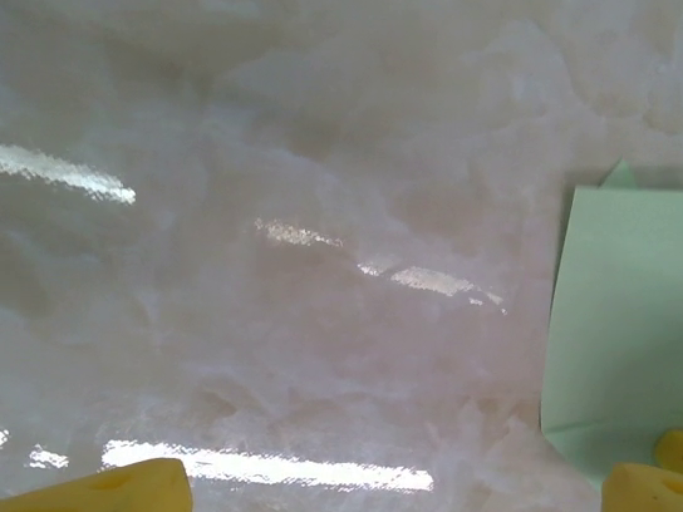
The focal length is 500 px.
> How much lateral travel brings the tool tip in line with the green sheet at 654,257? Measure in cm. Leave out the unit. Count right as positive.
10.3
> In the direction the gripper is pointing, how far off is the green sheet at 654,257? Measure in cm. Leave out the unit.
11.7
